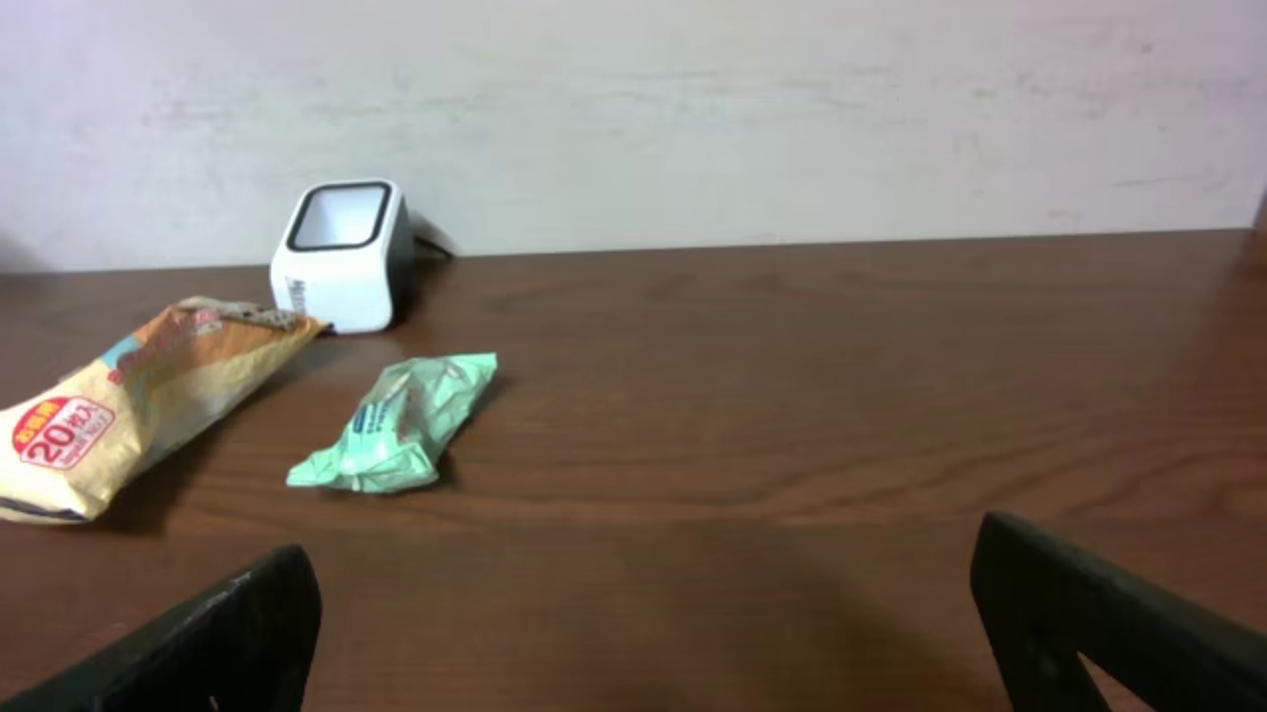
The width of the white barcode scanner is 10 centimeters.
